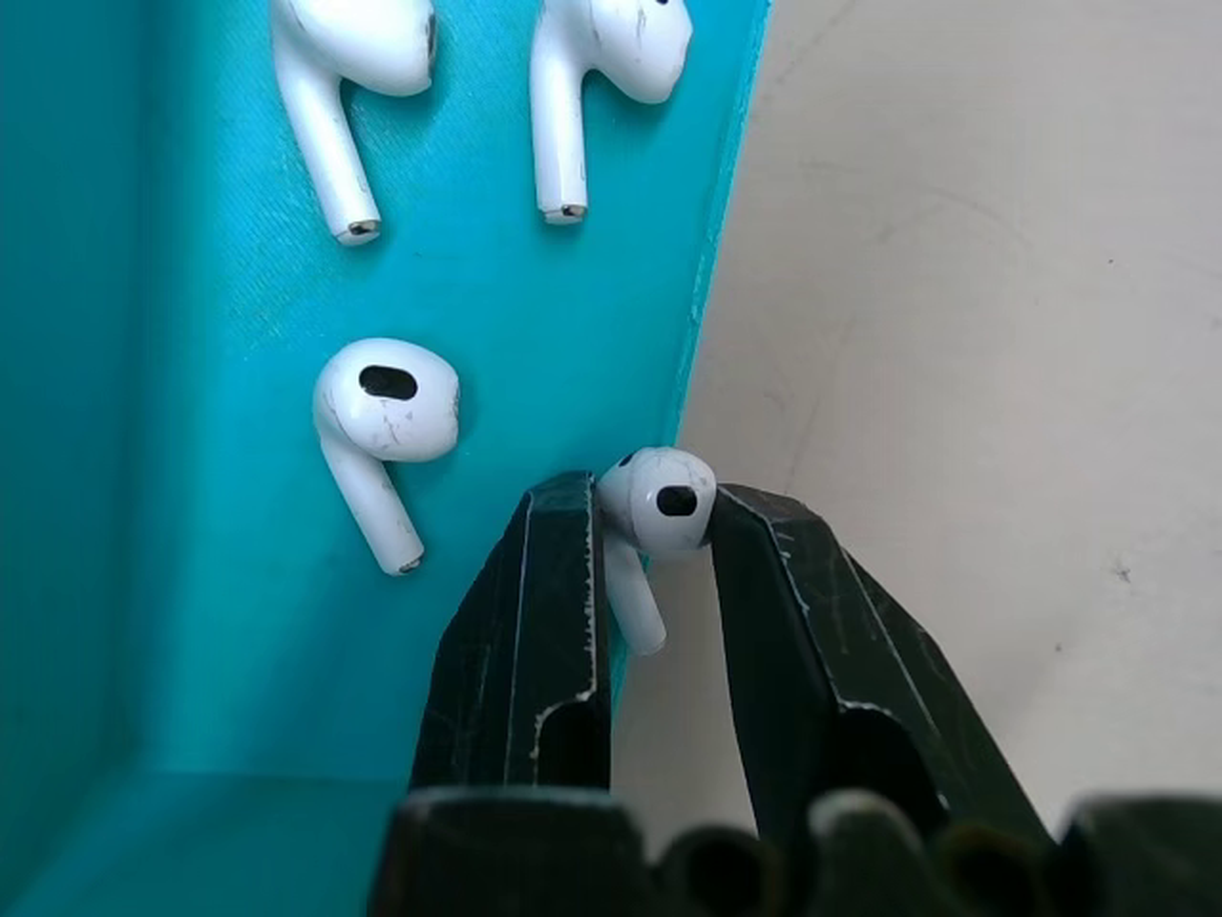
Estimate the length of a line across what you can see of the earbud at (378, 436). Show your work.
True size ≈ 2.6 cm
Opposite edges: (355, 518), (406, 342)
Size in the image = √((406 − 355)² + (518 − 342)²) = 183 px
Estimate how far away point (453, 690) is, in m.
0.06
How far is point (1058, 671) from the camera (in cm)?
13.9
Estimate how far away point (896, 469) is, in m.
0.12
